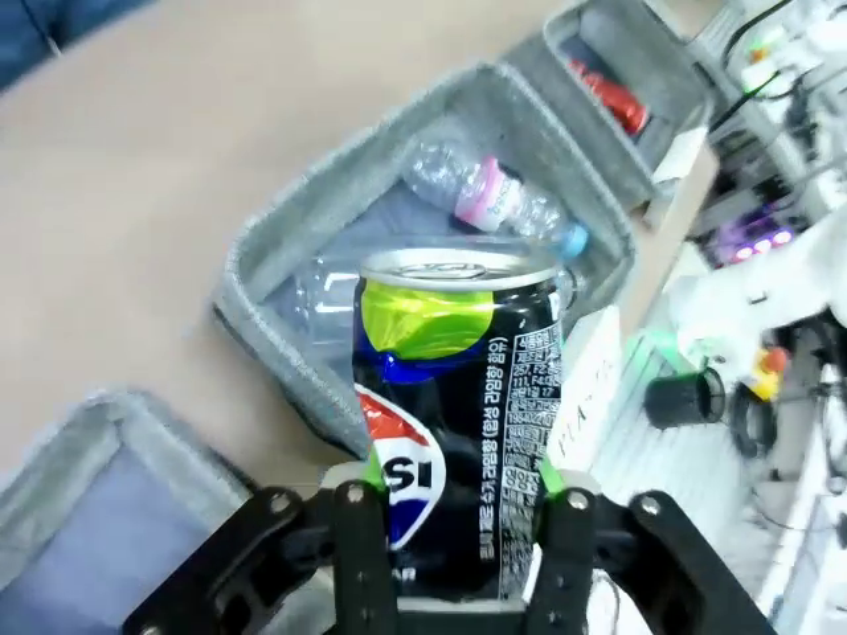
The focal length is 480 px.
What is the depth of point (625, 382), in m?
0.641
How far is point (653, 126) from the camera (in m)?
0.582
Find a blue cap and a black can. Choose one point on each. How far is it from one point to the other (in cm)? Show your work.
Blue cap: pixel (575, 238), depth ~ 40.8 cm
Black can: pixel (457, 340), depth ~ 9.7 cm
Gap in the image plane ~ 15.0 cm
Depth gap = 40.8 - 9.7 = 31.1 cm
Distance = sqrt(gap in the image plane**2 + depth gap**2) = sqrt(15.0**2 + 31.1**2) = 34.5 cm
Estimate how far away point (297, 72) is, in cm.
39.9
